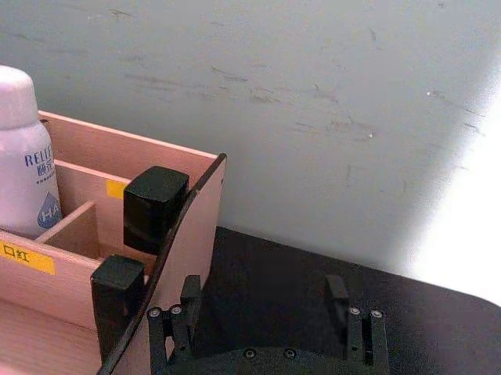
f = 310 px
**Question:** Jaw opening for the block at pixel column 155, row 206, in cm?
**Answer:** 3.3 cm

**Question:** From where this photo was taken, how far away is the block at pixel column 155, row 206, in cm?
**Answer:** 17.0 cm

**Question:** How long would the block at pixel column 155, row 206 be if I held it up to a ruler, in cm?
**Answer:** 5.3 cm

